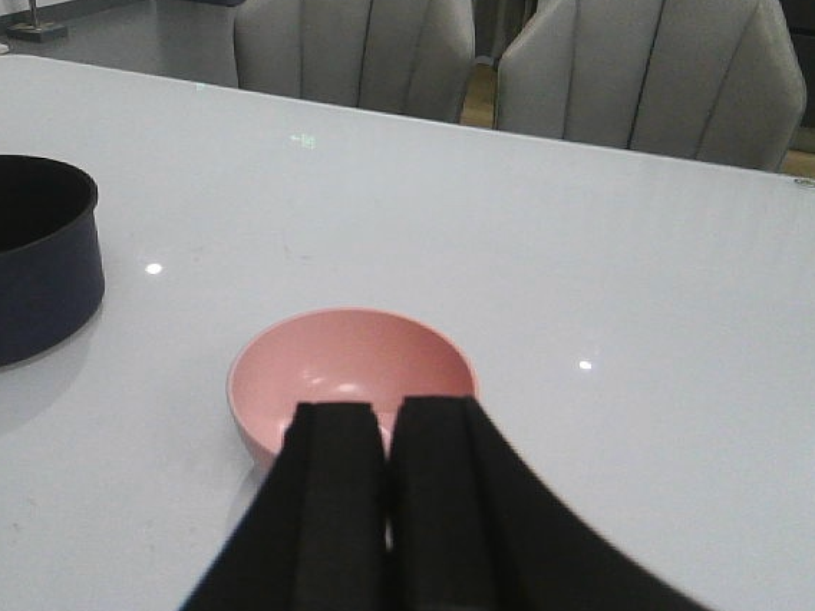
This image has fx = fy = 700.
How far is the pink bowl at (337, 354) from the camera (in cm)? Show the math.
Actual size ≈ 13.5 cm
Edges: (228, 401), (464, 357)
Size in the image = √((464 − 228)² + (401 − 357)²) = 240 px
Depth = focal length × actual size / size in the image = 700 × 13.5 / 240 = 39.4 cm
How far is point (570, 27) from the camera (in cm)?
122.4
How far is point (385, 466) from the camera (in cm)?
9.9
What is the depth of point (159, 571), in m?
0.340
